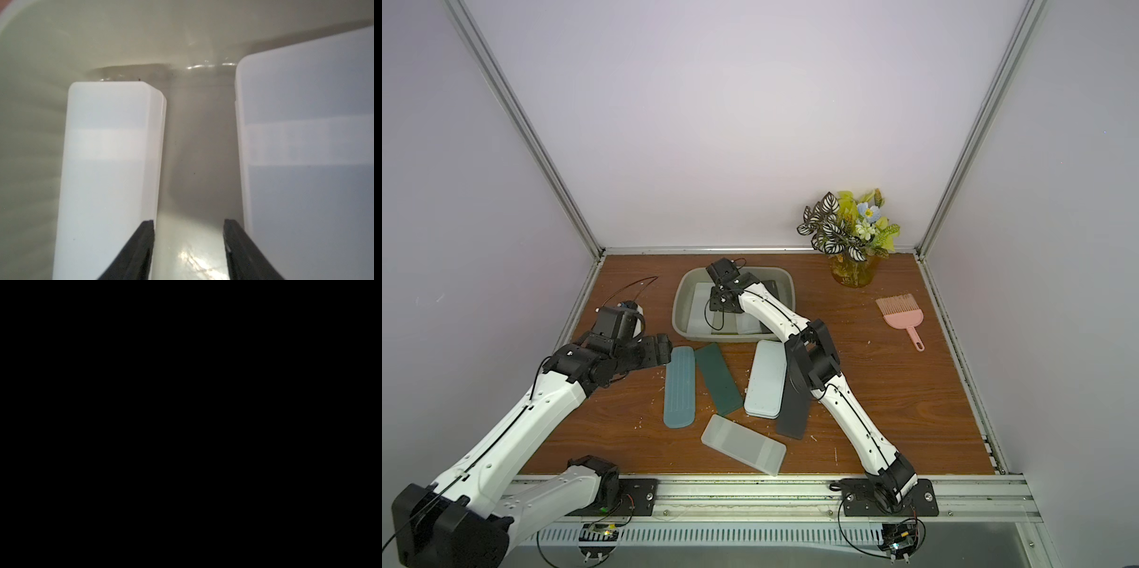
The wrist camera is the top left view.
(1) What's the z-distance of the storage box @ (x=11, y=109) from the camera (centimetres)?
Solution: Estimated at 10.1 centimetres.
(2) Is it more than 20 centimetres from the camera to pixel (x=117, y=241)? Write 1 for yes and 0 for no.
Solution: 0
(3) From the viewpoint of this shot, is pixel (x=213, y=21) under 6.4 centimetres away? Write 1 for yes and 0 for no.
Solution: 0
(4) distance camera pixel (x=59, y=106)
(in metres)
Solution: 0.123 metres or so.
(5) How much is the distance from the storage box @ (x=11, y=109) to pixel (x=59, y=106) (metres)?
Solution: approx 0.027 metres
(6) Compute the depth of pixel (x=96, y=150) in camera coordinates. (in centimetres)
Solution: Roughly 10.8 centimetres.
